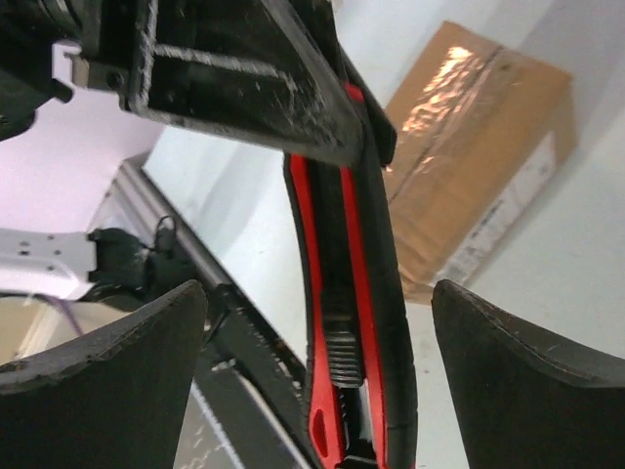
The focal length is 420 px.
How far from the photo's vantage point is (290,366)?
466 millimetres

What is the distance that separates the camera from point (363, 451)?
0.138m

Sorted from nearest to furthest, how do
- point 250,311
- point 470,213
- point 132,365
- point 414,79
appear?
point 132,365, point 470,213, point 414,79, point 250,311

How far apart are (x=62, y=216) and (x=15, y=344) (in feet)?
1.073

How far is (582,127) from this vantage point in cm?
33.3

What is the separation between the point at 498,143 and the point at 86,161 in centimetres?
70.1

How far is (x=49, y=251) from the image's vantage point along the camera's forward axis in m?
0.430

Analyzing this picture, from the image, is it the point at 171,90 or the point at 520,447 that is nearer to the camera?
the point at 520,447

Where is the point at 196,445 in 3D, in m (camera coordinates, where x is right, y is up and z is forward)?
(-0.144, -0.262, 0.522)

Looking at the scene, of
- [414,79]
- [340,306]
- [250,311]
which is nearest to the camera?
[340,306]

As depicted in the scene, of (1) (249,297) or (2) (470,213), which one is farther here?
(1) (249,297)

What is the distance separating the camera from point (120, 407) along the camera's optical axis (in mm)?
87

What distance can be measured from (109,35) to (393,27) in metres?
0.395

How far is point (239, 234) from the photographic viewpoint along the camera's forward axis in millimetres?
551

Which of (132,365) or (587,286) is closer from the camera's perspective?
(132,365)

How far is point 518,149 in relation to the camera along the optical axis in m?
0.251

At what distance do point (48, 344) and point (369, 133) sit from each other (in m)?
0.903

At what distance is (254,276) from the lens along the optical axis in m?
0.521

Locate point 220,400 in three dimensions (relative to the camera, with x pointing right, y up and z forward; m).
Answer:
(-0.112, -0.201, 0.511)

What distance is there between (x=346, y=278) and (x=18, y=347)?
3.290 feet

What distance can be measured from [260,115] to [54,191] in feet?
2.390

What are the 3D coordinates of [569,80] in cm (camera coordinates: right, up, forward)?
(15.0, 9.0, 24.0)

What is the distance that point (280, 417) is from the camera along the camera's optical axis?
456mm
